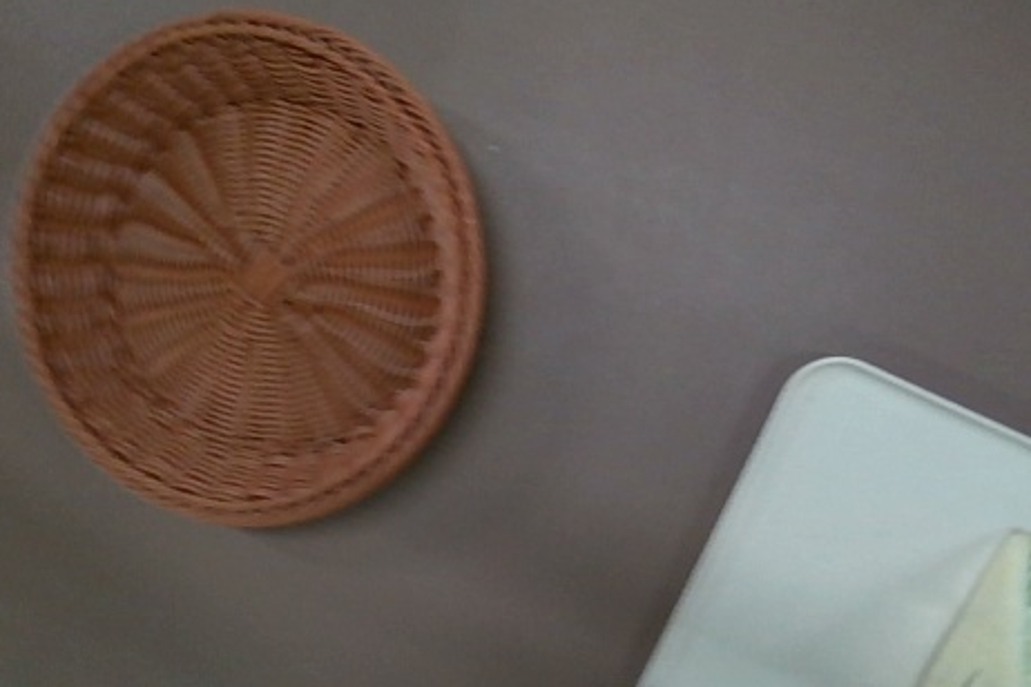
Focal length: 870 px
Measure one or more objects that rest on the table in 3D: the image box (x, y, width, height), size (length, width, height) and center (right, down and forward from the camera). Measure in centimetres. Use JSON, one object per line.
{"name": "brown wicker basket", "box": [13, 13, 471, 513], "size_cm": [28.0, 28.0, 5.9], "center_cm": [-15.1, -3.8, 54.2]}

